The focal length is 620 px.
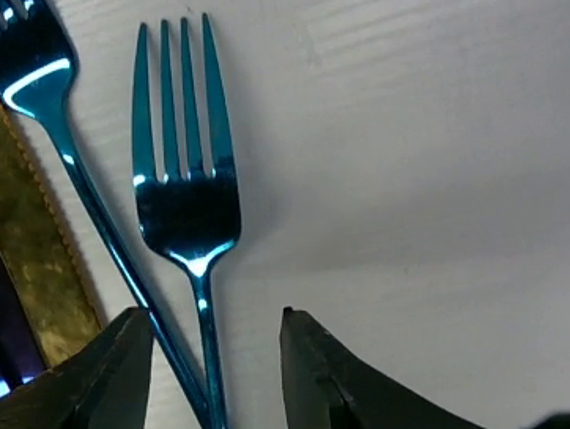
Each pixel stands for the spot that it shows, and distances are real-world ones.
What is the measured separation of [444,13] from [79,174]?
94 mm

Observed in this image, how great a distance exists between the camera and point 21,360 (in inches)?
6.35

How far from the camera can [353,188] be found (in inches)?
6.22

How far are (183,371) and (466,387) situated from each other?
0.258 ft

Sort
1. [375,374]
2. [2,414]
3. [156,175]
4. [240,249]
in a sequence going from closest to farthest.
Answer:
[2,414]
[375,374]
[156,175]
[240,249]

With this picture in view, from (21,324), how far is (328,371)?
97 mm

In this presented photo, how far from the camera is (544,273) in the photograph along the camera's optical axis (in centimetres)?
16.8

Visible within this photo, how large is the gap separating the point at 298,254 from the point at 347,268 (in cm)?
1.3

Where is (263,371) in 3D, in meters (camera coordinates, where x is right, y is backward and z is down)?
(-0.006, -0.171, 0.043)

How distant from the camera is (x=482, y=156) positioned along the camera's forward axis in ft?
0.518

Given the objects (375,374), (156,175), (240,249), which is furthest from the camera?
(240,249)

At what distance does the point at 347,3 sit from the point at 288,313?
2.82 inches

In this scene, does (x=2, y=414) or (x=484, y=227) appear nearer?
(x=2, y=414)

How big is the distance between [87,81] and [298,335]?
0.078 m

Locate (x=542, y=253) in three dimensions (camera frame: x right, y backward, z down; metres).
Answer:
(0.065, -0.166, 0.010)

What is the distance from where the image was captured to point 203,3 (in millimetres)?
143

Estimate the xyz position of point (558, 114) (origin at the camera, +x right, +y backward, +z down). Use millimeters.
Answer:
(65, -156, -24)

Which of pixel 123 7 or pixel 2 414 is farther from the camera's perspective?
pixel 123 7

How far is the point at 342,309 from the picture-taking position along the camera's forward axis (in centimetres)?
16.7

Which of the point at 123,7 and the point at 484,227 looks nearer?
the point at 123,7

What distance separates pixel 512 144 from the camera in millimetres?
158

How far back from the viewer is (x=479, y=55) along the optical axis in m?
0.151

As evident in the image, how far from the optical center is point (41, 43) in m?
0.141
